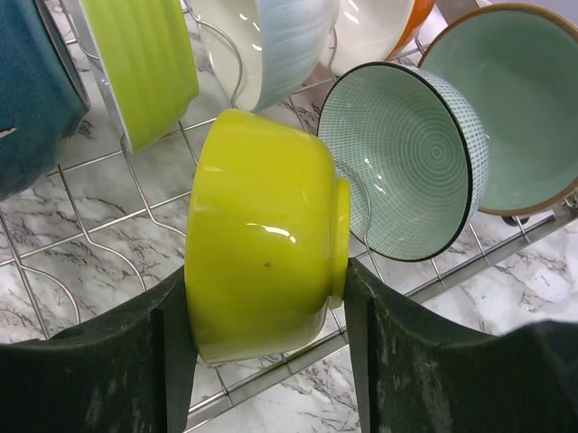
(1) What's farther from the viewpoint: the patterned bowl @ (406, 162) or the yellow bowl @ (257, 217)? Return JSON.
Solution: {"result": "patterned bowl"}
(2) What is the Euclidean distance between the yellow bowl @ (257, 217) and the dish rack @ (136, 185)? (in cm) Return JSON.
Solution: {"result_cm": 18.6}
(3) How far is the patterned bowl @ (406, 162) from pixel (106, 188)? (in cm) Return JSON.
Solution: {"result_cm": 21.4}
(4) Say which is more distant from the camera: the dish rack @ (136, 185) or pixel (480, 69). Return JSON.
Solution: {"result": "dish rack @ (136, 185)"}
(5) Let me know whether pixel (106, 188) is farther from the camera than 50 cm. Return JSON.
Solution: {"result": false}
